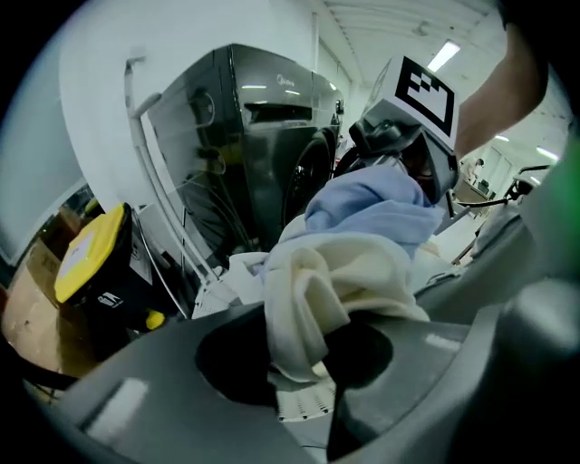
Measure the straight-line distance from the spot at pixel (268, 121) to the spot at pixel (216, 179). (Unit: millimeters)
Around 154 millimeters.

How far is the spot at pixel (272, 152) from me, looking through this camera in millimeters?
Maybe 223 millimeters.

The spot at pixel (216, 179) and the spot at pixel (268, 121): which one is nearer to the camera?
The spot at pixel (268, 121) is in front.

